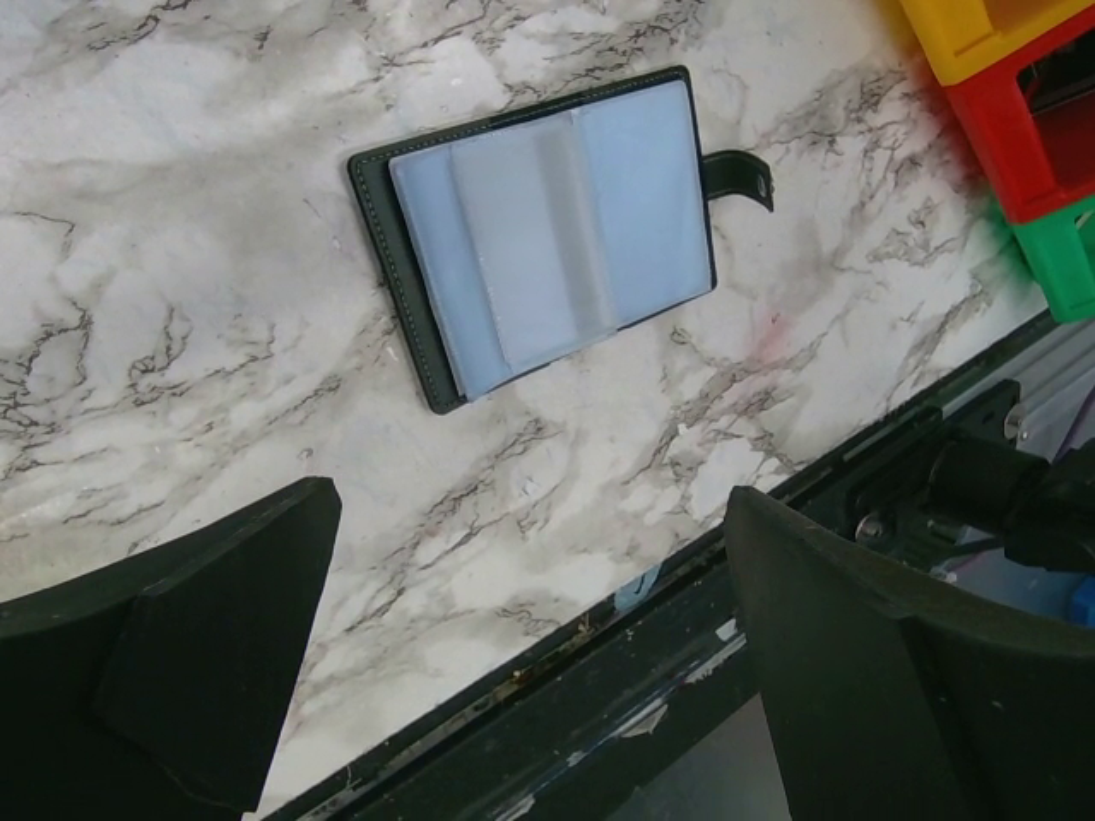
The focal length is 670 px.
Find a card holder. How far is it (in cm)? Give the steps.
Position in the image: (538, 230)
Edge pixels: (535, 106), (614, 332)
Apparent size = √((614 - 535)² + (332 - 106)²) = 239 px
True size ≈ 9.9 cm
Depth = focal length × true size / apparent size = 670 × 9.9 / 239 = 27.8 cm
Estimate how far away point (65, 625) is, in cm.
7.0
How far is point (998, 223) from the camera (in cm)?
46.1
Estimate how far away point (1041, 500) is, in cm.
41.2
